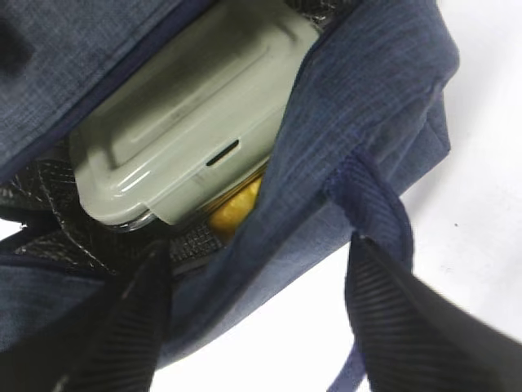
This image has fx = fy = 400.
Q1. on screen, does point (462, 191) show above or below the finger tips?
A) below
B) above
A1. B

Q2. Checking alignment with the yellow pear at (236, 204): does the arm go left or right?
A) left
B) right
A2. A

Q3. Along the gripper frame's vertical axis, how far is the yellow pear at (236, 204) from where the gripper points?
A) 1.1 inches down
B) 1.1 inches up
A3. A

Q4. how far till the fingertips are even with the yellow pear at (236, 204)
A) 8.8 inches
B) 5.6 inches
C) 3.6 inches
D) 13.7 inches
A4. C

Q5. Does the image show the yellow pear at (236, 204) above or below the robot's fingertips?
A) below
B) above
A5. B

